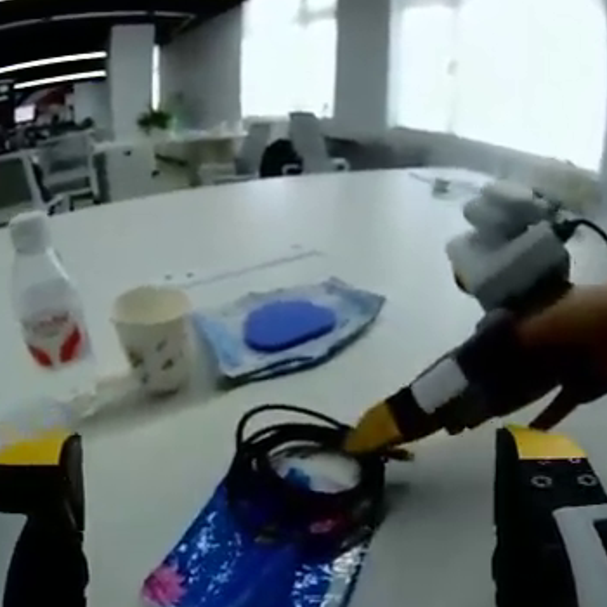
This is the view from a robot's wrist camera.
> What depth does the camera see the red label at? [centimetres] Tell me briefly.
Roughly 24.4 cm from the viewpoint.
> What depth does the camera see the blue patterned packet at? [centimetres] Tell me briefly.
Roughly 15.9 cm from the viewpoint.
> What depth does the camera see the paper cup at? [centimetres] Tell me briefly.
Roughly 27.9 cm from the viewpoint.
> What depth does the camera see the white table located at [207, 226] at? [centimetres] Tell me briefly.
Roughly 74.5 cm from the viewpoint.
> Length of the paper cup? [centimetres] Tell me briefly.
It's about 9.9 cm long.
